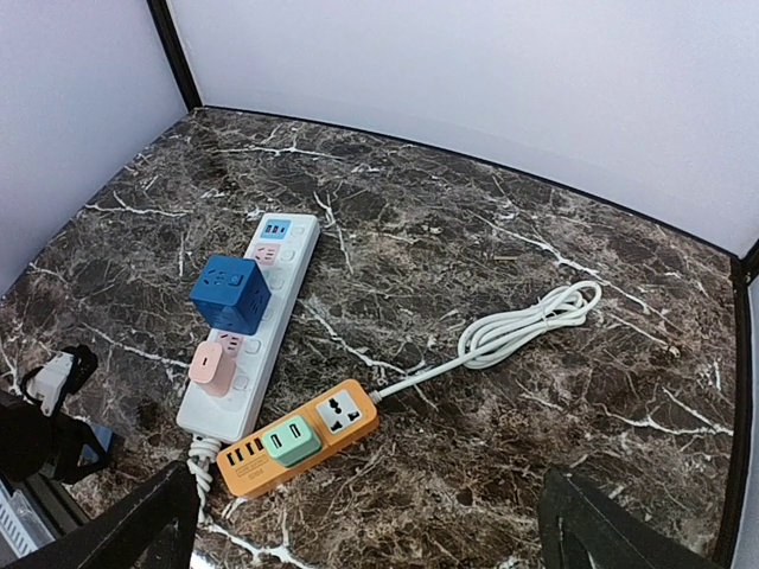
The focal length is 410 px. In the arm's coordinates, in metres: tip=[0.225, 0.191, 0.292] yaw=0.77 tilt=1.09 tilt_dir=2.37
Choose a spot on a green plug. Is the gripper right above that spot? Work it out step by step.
Green plug: pixel (291, 441)
Spot straight below the gripper: (393, 532)
Error right in the picture ≈ -0.079 m
Error up in the picture ≈ 0.070 m
Picture right, in the arm's axes = (cos(yaw), sin(yaw)) = (cos(0.77), sin(0.77)) = (0.718, 0.696)
Picture up, in the arm's axes = (-sin(yaw), cos(yaw)) = (-0.696, 0.718)
Move = error right × picture right + error up × picture up = -0.079 × (0.718, 0.696) + 0.070 × (-0.696, 0.718) = (-0.105, -0.005) m
Goal = tip + move = (0.225, 0.191) + (-0.105, -0.005) = (0.120, 0.186) m
Distance to move = √((-0.105)² + (-0.005)²) = 0.105 m
Lined up (within 0.02 m)? 0.105 ≥ 0.02, so no
